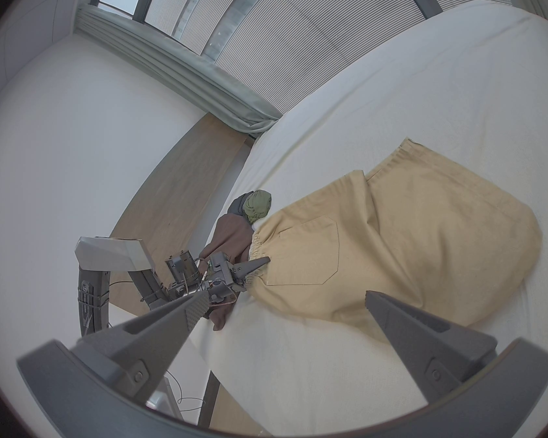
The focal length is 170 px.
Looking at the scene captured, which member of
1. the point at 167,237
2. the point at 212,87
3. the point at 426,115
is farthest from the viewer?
the point at 212,87

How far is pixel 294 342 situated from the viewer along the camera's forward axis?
0.23 meters

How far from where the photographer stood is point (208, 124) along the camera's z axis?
114.6 centimetres

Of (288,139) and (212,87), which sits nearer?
(288,139)

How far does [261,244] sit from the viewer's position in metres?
0.39

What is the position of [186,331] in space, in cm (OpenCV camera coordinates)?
(-4.4, 5.6, 7.1)

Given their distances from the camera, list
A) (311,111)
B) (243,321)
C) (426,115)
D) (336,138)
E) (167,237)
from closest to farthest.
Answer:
(426,115) → (243,321) → (336,138) → (311,111) → (167,237)

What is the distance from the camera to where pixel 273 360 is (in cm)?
24.3

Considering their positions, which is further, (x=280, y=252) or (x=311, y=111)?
(x=311, y=111)

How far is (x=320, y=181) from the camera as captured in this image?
386mm

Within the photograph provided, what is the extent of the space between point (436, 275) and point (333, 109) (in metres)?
0.62

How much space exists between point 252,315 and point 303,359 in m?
0.17

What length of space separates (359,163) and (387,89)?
291mm

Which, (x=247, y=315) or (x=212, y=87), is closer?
(x=247, y=315)

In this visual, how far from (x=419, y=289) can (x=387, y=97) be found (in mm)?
456

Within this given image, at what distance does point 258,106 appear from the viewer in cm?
112.0

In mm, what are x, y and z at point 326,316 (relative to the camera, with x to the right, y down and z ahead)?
(71, 137, 213)

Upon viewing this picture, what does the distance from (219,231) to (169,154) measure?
736 millimetres

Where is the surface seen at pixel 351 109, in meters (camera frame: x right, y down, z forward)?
(0.237, -0.336, 0.427)

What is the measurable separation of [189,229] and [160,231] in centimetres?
16.3

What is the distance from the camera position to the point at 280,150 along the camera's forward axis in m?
0.73

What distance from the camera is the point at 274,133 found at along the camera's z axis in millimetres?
1007

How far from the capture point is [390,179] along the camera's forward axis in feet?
0.77
